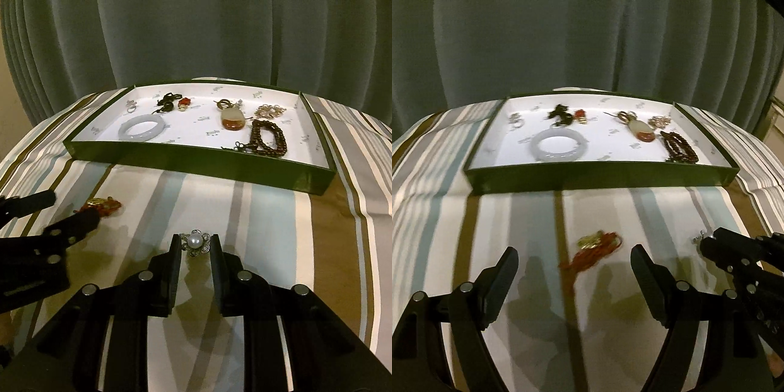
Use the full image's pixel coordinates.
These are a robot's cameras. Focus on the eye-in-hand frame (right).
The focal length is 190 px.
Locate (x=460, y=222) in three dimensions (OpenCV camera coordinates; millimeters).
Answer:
(-121, 25, 143)

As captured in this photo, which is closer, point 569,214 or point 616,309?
point 616,309

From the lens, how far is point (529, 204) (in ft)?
0.540

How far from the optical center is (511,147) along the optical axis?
8.72 inches

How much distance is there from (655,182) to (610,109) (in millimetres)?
202

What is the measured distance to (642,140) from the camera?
254mm

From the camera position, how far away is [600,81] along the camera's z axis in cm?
60.0

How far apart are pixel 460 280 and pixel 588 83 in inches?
27.46

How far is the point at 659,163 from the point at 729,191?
14.1 centimetres

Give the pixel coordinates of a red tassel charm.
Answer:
[594, 250]

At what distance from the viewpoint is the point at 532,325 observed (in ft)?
0.323

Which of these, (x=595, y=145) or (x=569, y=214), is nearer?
(x=569, y=214)

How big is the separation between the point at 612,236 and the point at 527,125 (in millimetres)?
217

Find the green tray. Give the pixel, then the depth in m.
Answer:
(599,178), 0.171 m

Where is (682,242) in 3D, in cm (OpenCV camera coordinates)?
(8.8, 4.2, 15.2)

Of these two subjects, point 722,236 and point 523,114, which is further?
point 523,114

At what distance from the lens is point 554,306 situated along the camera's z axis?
4.33 inches

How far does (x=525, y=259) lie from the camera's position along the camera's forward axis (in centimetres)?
13.0

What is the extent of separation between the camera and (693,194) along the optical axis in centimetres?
19.3
